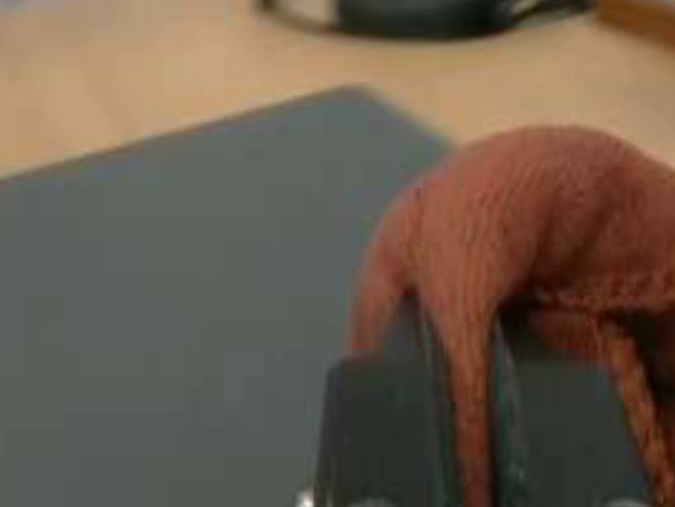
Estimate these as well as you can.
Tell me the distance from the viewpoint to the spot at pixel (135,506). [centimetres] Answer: 24.2 cm.
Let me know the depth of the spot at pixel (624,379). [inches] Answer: 5.0 in.
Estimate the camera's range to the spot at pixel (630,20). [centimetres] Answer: 57.2 cm.
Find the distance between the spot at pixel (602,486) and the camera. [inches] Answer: 3.7 in.
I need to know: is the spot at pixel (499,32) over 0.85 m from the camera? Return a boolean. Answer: False
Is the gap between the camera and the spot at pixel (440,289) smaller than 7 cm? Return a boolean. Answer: False
